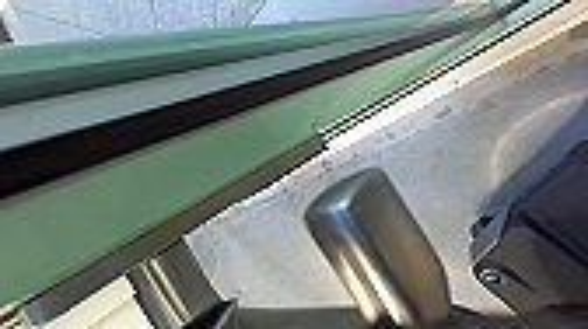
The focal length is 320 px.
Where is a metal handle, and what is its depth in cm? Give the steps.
Position in the image: (379, 232)
Opposite edges: (341, 282), (421, 231)
Size in pixels = √((421 − 341)² + (282 − 231)²) = 95 px
Actual size ≈ 4.6 cm
Depth = focal length × actual size ÷ size in pixels = 320 × 4.6 ÷ 95 = 15.5 cm
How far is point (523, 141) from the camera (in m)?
0.913
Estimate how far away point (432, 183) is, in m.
1.151
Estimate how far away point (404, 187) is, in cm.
122.9
